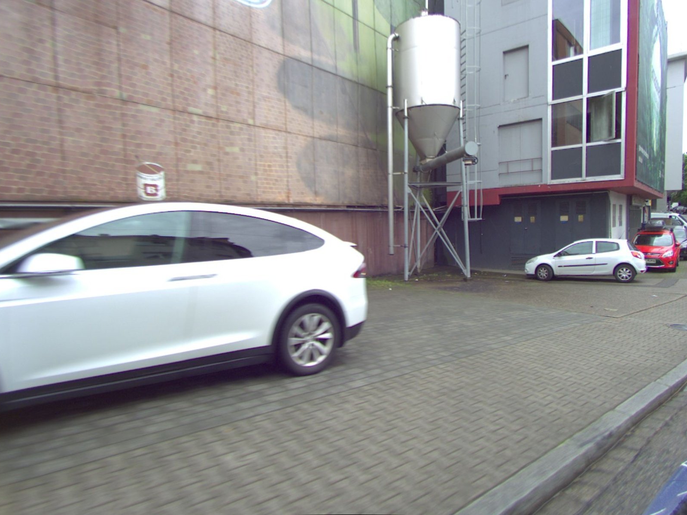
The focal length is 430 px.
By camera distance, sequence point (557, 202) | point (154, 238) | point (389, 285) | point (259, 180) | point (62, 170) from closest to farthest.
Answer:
point (154, 238)
point (62, 170)
point (259, 180)
point (389, 285)
point (557, 202)

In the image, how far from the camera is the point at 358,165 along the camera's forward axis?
16.6m

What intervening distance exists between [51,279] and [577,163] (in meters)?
17.7

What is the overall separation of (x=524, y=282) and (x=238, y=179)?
1000 centimetres

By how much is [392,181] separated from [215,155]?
672cm

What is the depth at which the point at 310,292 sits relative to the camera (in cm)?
429

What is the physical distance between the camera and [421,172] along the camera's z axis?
17.5 meters

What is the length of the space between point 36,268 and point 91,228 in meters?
0.47

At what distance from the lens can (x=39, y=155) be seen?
28.6ft

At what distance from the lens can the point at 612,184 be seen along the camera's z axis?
15818 millimetres

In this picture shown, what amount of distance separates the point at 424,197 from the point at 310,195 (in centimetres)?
795

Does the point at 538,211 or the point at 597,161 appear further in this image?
the point at 538,211

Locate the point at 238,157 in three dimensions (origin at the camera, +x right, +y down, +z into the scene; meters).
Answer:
(-3.02, -2.79, 12.39)

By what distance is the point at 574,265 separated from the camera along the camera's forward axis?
15277 millimetres

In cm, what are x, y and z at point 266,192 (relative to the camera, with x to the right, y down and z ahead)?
(-236, -191, 1316)

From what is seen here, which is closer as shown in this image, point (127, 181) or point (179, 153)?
point (127, 181)

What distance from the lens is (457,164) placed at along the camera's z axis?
19.6 metres

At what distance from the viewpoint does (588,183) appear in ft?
52.8

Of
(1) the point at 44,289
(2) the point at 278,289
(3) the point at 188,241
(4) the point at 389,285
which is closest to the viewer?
(1) the point at 44,289

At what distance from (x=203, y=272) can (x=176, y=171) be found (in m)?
8.15

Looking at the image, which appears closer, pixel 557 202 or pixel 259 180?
pixel 259 180

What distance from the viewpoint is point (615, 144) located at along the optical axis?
608 inches

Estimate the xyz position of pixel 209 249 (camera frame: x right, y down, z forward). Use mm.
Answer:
(-1178, -72, 3796)
